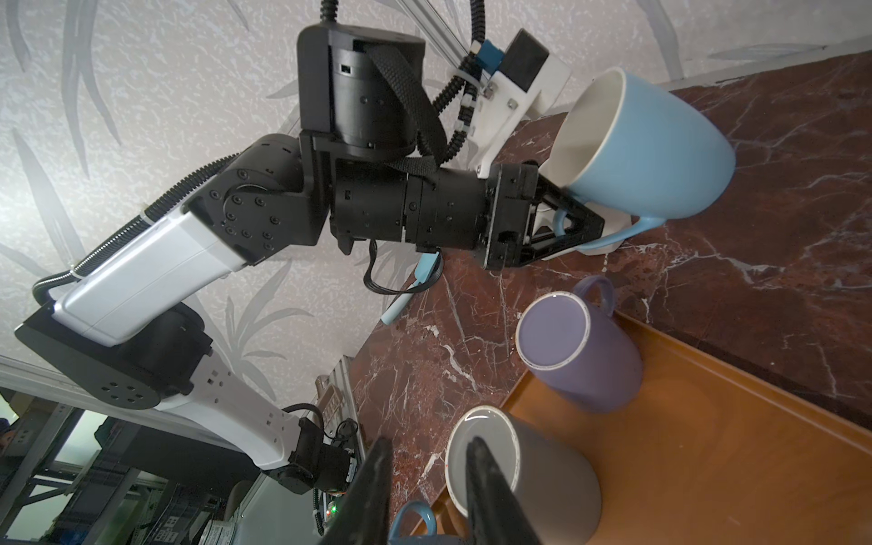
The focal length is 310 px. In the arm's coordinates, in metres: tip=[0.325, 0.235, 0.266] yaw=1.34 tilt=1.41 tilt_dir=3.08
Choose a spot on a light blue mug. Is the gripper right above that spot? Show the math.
Light blue mug: at (661, 141)
Going straight down, the gripper lands: below the image
Gap right in the image ≈ 0.132 m
Gap up in the image ≈ 0.163 m
Image right, in the arm's axes = (cos(yaw), sin(yaw)) = (cos(1.34), sin(1.34)) = (0.229, 0.973)
Image up, in the arm's axes = (-sin(yaw), cos(yaw)) = (-0.973, 0.229)
Move = gap right × image right + gap up × image up = 0.132 × (0.229, 0.973) + 0.163 × (-0.973, 0.229) = (-0.128, 0.166) m
New position = tip + move = (0.325, 0.235) + (-0.128, 0.166) = (0.197, 0.401) m
Distance to move = √((-0.128)² + 0.166²) = 0.210 m
Lined up (within 0.02 m)? 0.210 ≥ 0.02, so no
